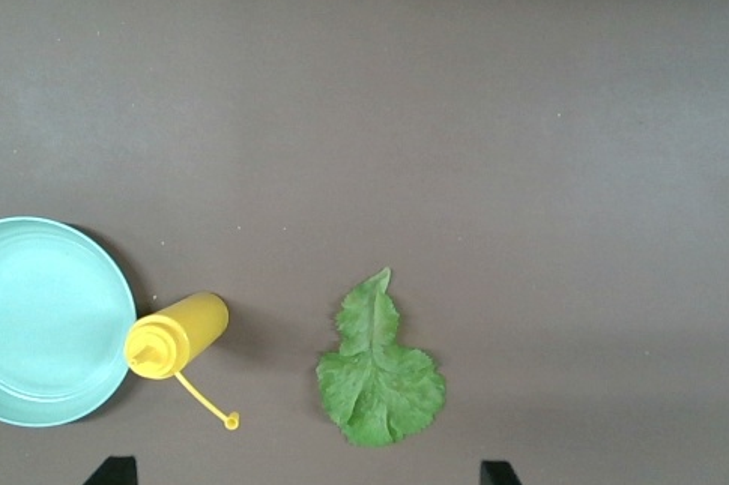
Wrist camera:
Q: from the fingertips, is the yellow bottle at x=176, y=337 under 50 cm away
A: yes
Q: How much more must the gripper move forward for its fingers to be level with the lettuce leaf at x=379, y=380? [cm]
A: 38.0
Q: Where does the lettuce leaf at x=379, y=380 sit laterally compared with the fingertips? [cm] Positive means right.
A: 4.0
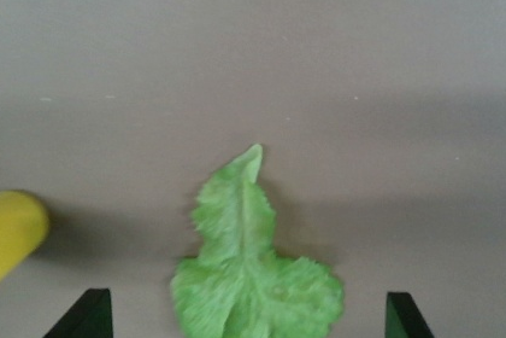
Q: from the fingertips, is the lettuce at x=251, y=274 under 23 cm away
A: yes
